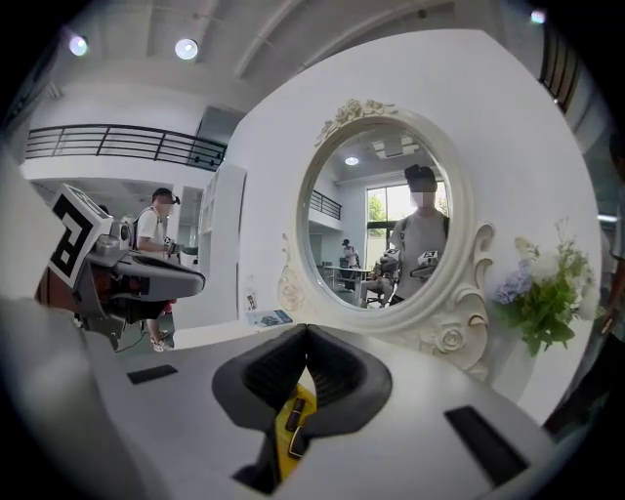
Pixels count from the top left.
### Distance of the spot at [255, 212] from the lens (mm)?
993mm

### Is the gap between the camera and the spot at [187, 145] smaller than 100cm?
No

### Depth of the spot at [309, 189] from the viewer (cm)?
53.9cm

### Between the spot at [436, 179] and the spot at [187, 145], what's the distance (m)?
4.332m

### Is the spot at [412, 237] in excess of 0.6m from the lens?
No

